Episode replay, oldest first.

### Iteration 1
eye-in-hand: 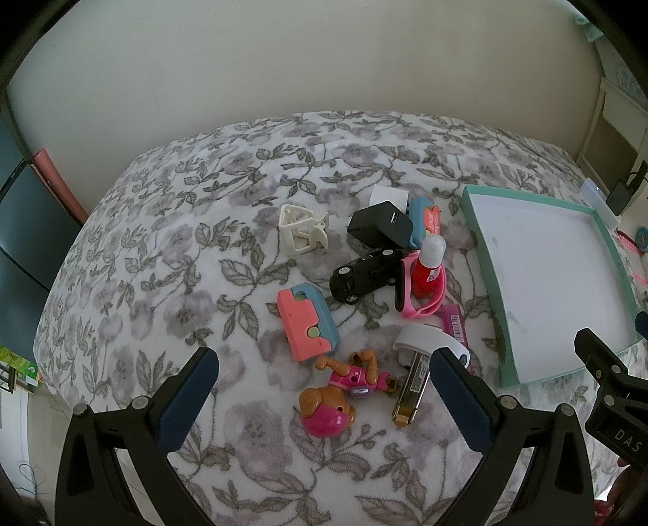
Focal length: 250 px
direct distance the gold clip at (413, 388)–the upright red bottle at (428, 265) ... 97 mm.
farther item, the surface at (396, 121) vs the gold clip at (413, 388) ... The surface at (396, 121).

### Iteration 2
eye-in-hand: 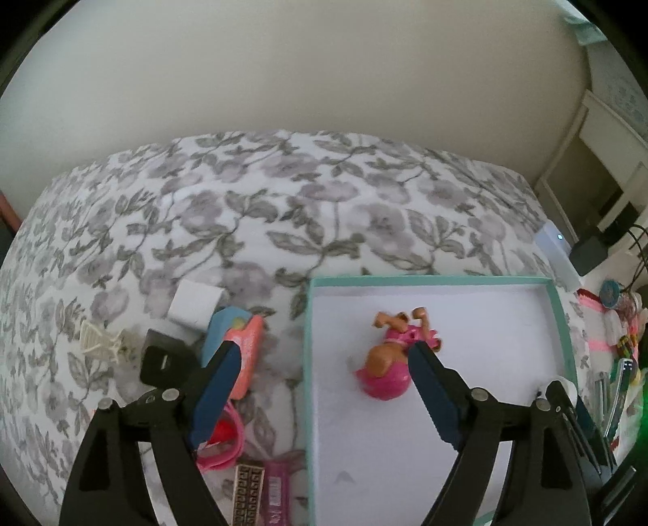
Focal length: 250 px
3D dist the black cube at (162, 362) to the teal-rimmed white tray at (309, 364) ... 106 mm.
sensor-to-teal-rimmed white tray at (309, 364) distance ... 170 mm.
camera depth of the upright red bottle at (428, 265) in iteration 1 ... 185 mm.
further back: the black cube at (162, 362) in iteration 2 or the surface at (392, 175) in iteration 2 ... The surface at (392, 175) in iteration 2.
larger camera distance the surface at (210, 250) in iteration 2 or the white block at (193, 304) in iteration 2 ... The surface at (210, 250) in iteration 2.
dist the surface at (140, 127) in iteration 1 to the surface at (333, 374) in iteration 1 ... 898 mm.
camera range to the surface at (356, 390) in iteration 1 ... 171 mm.
